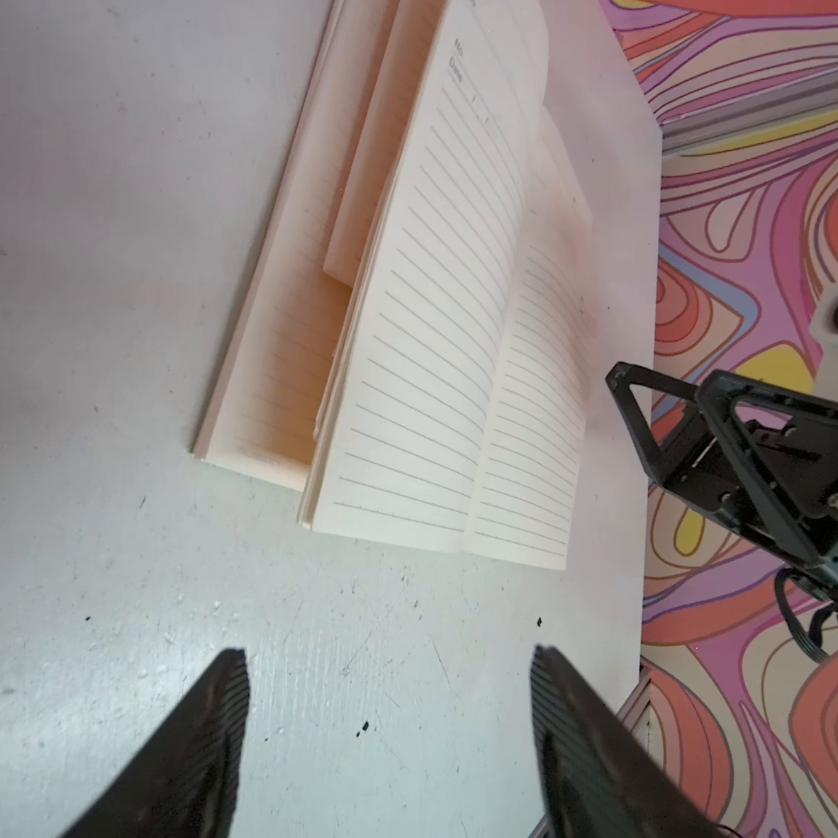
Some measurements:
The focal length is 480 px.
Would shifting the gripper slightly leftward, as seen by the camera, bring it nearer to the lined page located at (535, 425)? no
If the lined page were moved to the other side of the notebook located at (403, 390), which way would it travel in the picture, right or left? left
